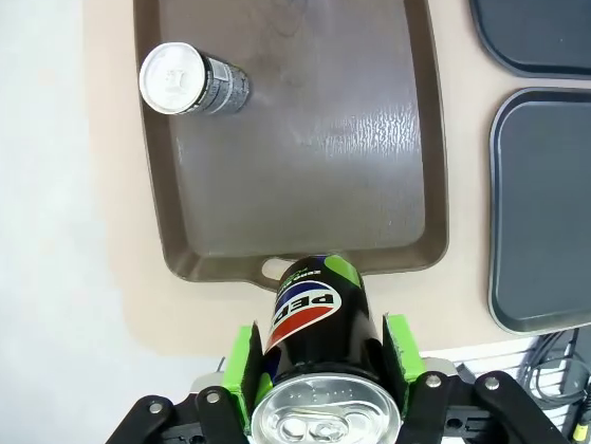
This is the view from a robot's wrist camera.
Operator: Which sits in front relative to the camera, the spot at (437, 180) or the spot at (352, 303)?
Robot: the spot at (352, 303)
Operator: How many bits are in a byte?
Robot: Eight bits
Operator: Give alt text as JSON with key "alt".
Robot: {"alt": "A robot gripper with green fingertips above a table with a brown tray and two darker trays"}
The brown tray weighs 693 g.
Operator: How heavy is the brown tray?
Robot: The brown tray weighs 693 g.
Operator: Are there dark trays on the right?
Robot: Yes, two of them
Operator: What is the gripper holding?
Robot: A black Pepsi can
